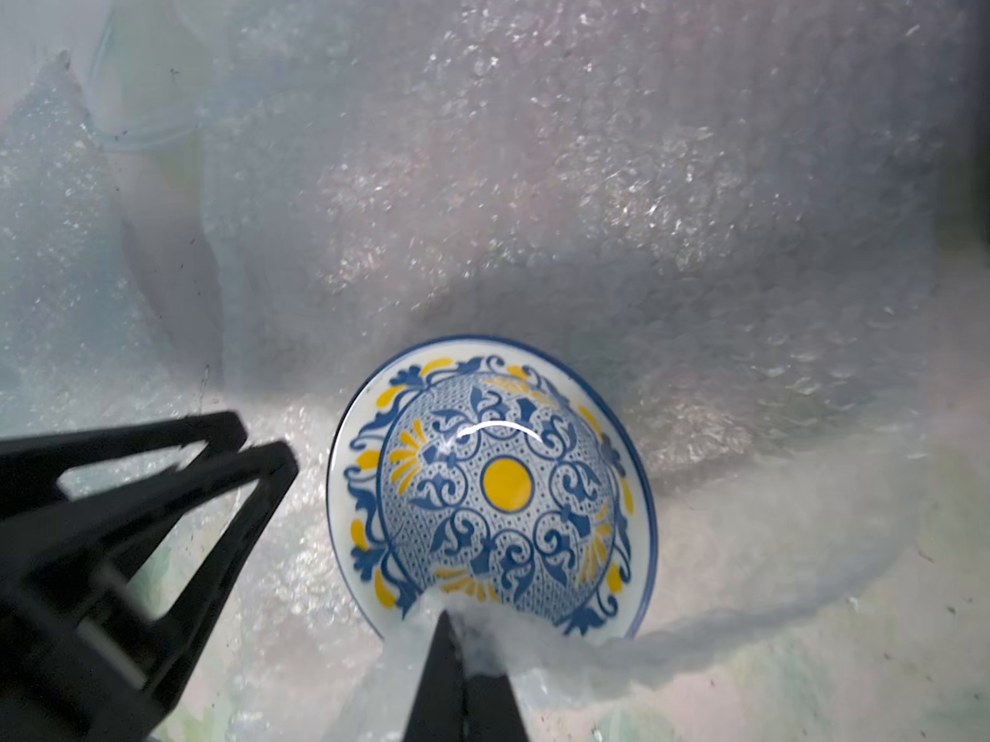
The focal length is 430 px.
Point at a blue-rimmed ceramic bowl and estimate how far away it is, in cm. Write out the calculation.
Pixel: (488, 493)
Edge pixels: (490, 602), (495, 338)
Size in pixels = √((495 − 490)² + (602 − 338)²) = 264 px
Actual size ≈ 9.2 cm
Depth = focal length × actual size / size in pixels = 430 × 9.2 / 264 = 15.0 cm
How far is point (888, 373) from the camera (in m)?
0.149
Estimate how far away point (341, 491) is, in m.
0.169
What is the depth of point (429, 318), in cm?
21.0
